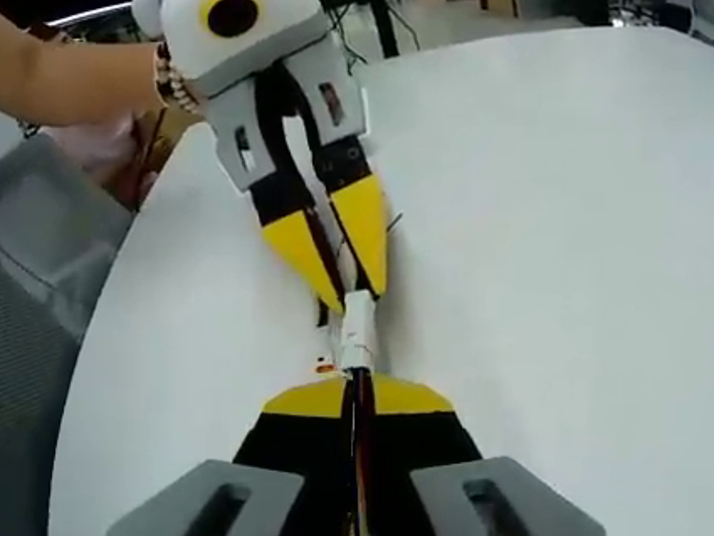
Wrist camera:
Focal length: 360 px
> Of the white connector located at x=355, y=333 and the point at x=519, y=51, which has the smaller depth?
The white connector located at x=355, y=333, it seems.
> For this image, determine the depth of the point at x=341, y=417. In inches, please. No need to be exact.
Looks like 4 inches.
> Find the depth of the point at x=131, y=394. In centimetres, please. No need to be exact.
Maybe 19 centimetres.
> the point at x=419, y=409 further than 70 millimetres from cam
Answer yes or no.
Yes.
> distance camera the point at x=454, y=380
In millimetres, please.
The camera is 158 millimetres from the point at x=454, y=380.
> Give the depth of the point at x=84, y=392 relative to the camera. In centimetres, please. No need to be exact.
I'd estimate 20 centimetres.
